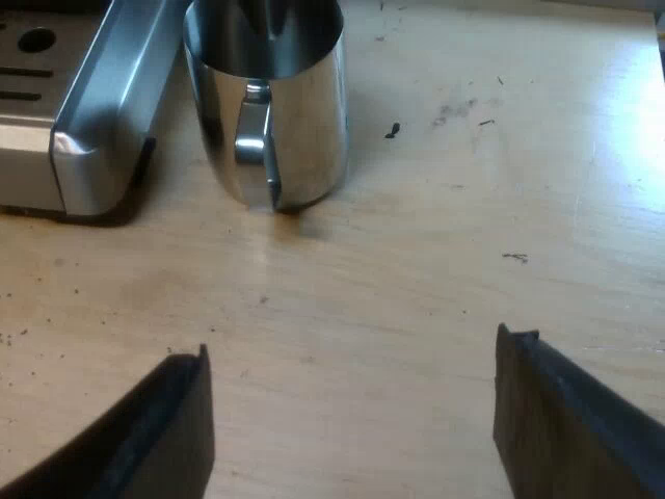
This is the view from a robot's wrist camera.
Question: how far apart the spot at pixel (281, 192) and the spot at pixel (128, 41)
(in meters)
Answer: 0.12

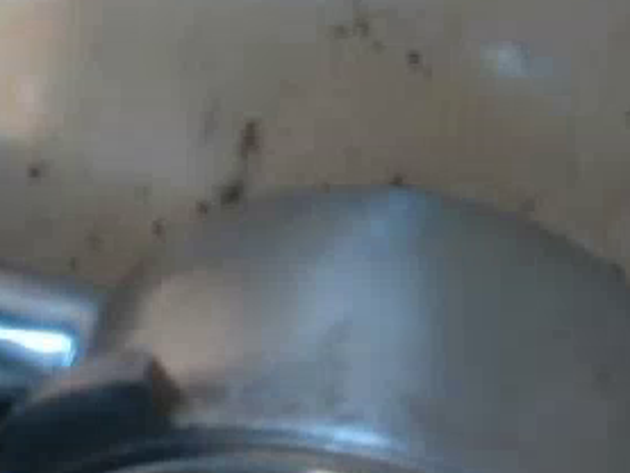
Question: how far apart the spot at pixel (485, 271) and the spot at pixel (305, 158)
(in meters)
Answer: 0.02

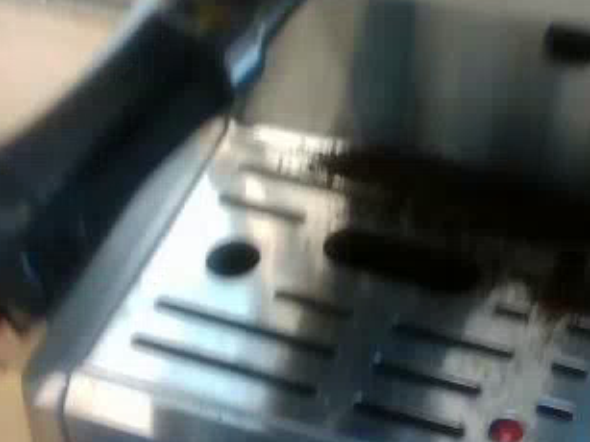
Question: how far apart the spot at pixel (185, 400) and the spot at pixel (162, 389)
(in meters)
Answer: 0.01

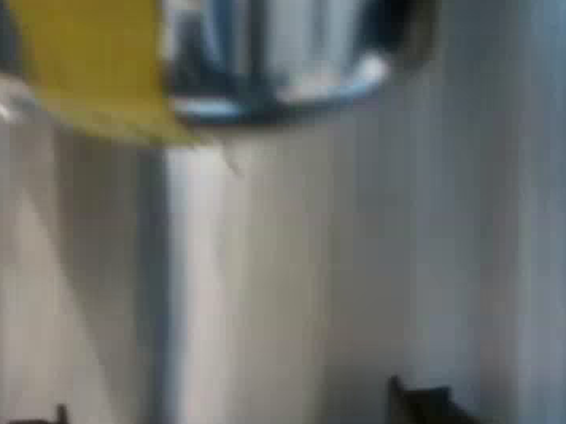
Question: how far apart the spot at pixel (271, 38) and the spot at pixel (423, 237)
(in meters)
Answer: 0.09

